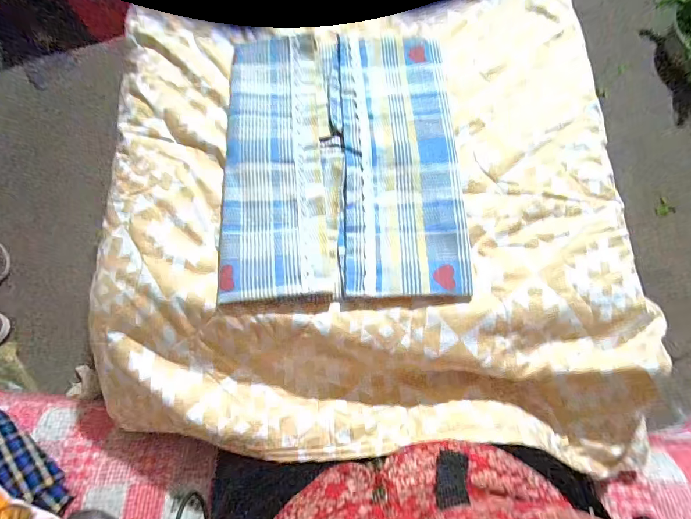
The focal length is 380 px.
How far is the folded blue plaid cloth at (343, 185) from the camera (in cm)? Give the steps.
Edges: (343, 36), (343, 299)
Actual size ≈ 31.6 cm
Size in the image = 299 − 36 = 263 px
Depth = focal length × actual size ÷ size in the image = 380 × 31.6 ÷ 263 = 45.7 cm
